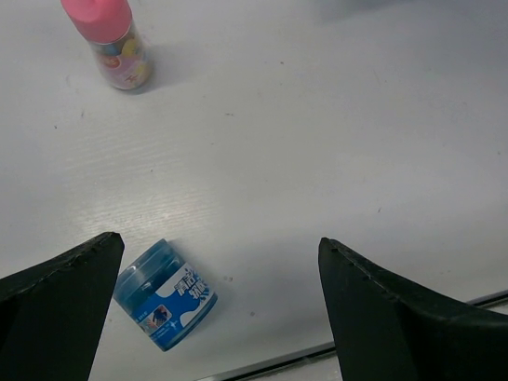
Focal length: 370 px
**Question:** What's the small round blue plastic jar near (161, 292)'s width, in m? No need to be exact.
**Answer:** 0.07 m

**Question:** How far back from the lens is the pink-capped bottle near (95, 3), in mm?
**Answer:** 234 mm

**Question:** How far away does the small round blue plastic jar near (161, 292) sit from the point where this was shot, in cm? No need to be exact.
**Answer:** 28 cm

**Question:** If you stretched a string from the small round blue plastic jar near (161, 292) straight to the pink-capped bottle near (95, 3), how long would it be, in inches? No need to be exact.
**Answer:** 8 in

